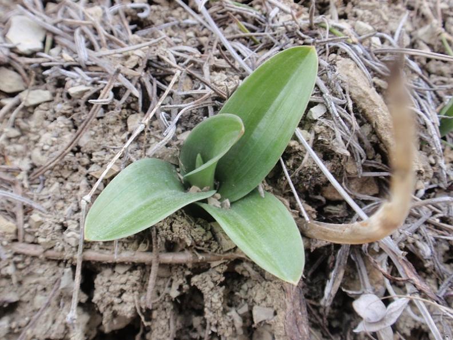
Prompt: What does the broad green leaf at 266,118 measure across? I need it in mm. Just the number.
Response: 27

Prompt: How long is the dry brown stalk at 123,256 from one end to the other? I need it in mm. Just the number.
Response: 86

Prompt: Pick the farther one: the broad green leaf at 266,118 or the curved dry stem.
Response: broad green leaf

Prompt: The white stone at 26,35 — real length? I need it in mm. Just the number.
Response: 19

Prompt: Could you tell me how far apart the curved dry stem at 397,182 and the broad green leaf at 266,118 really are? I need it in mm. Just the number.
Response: 68

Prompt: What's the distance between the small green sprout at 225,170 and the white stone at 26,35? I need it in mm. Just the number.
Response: 109

